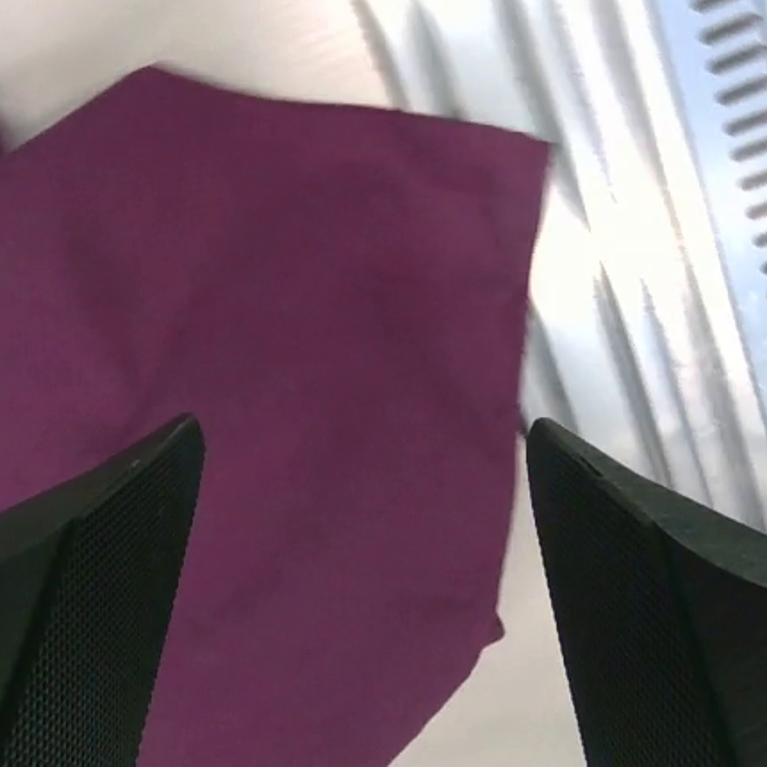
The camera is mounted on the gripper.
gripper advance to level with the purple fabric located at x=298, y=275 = 11.0 centimeters
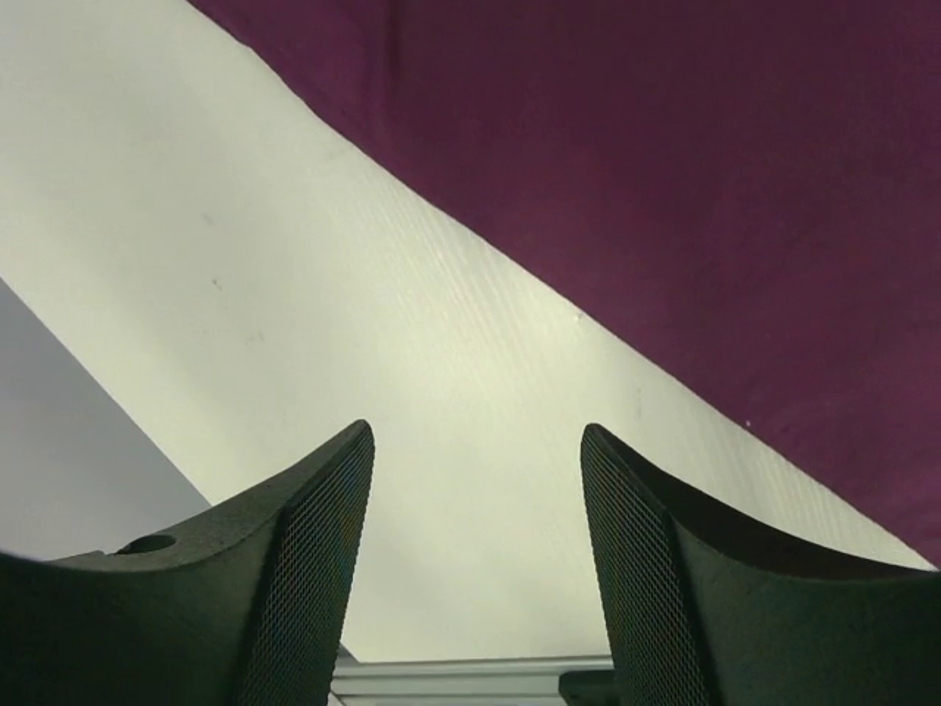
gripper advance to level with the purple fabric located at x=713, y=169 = 9.3 centimeters
